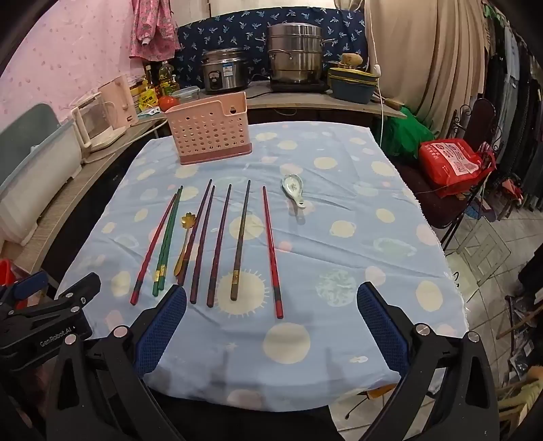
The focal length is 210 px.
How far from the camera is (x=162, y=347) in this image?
0.240 feet

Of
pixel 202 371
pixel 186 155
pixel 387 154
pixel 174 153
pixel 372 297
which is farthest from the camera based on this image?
pixel 387 154

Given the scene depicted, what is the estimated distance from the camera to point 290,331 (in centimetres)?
21.2

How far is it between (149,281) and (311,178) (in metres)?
0.335

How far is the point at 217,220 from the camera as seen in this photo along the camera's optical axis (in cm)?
33.5

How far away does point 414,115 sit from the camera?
1008mm

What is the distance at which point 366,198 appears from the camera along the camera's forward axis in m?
0.348

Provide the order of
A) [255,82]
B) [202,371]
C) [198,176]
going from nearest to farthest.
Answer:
[202,371] < [198,176] < [255,82]

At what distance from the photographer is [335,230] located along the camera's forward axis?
1.001ft

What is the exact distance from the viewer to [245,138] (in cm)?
45.7

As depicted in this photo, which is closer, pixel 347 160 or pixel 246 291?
pixel 246 291

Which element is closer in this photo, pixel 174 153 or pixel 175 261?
pixel 175 261

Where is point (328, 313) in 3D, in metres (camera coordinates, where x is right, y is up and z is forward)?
(0.064, -0.098, 0.223)

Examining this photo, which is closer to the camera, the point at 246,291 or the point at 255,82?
the point at 246,291

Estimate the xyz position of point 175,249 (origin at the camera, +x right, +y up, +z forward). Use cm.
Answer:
(-15.1, -3.3, 30.0)

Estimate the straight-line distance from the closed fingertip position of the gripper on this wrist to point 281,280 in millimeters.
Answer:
131

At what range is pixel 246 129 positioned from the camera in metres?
0.445

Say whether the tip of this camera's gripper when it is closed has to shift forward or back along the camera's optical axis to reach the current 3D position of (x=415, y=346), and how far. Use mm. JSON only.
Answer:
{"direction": "back", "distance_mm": 72}

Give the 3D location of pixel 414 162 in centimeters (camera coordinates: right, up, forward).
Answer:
(73.4, 34.3, 87.6)

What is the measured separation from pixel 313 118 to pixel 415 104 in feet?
2.616

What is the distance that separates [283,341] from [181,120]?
18.40 inches

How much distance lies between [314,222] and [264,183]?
135 mm

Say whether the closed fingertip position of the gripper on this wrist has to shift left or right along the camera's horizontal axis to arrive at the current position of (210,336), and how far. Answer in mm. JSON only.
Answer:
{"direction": "left", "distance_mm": 73}

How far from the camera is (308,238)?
29.8 cm

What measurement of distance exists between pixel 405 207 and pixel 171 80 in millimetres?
1273

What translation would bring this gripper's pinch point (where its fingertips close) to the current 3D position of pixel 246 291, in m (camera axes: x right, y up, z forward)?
(-0.034, -0.041, 0.121)

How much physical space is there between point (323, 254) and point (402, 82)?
50.41 inches
